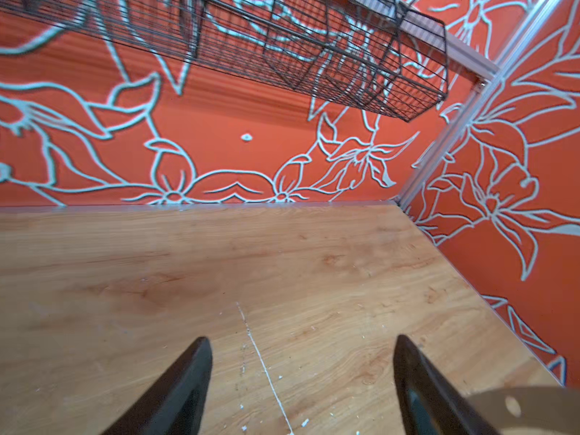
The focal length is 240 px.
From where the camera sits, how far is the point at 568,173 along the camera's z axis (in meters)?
0.489

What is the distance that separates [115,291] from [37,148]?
21.8cm

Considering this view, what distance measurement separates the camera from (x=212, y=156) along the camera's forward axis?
0.459 m

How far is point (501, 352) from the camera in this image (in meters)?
0.472

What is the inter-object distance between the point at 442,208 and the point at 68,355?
84.7 cm

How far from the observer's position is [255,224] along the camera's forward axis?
19.74 inches

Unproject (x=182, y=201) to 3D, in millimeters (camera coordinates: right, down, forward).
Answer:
(-213, -31, 495)

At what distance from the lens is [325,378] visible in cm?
33.7

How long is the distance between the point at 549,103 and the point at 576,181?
17.1cm

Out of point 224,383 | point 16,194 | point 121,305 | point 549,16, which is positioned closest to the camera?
point 224,383

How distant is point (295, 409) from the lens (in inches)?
11.86

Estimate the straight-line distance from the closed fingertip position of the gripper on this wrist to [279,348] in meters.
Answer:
0.278

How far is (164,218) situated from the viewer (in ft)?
1.440

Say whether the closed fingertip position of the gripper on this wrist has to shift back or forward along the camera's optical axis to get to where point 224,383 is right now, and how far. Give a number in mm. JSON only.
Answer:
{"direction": "forward", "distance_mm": 203}

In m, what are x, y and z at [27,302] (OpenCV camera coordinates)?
(-0.298, 0.090, 0.296)

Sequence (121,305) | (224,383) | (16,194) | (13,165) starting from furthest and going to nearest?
(16,194) > (13,165) > (121,305) > (224,383)

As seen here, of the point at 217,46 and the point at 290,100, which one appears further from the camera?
the point at 290,100

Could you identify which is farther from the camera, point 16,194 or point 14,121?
point 16,194

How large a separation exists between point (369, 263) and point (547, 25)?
2.074ft

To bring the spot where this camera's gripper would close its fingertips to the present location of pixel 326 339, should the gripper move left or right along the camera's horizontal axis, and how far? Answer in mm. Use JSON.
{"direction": "right", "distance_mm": 54}

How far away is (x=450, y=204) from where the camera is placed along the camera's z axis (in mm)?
703

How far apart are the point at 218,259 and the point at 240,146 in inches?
7.88

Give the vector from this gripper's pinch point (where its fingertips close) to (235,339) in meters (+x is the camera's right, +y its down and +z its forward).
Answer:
(-0.076, 0.104, 0.241)

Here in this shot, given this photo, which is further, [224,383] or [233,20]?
[233,20]

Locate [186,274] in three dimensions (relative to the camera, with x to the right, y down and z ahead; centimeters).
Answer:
(-15.5, 8.0, 37.9)

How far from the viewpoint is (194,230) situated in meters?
0.443

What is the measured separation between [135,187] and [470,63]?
2.414 feet
